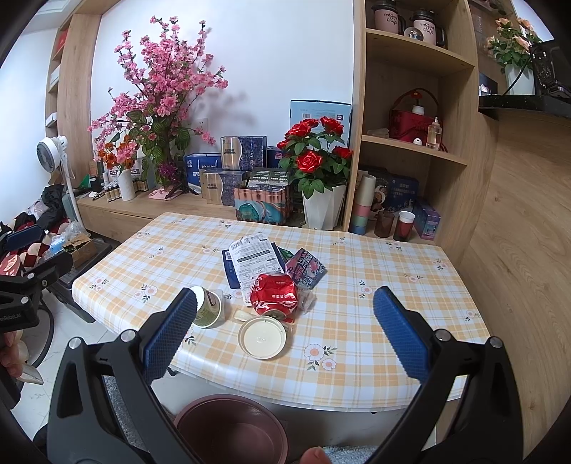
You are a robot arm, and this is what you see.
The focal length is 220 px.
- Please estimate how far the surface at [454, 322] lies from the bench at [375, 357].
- 25.7 cm
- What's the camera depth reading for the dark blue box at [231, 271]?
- 51.8 cm
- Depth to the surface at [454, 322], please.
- 39.7 cm
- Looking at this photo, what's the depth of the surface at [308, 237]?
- 74.8 cm
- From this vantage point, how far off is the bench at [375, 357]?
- 35.1 cm
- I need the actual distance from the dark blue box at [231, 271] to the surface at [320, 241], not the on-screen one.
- 33.1 cm
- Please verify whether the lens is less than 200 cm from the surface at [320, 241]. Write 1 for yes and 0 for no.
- 1
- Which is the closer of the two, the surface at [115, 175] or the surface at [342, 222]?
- The surface at [342, 222]
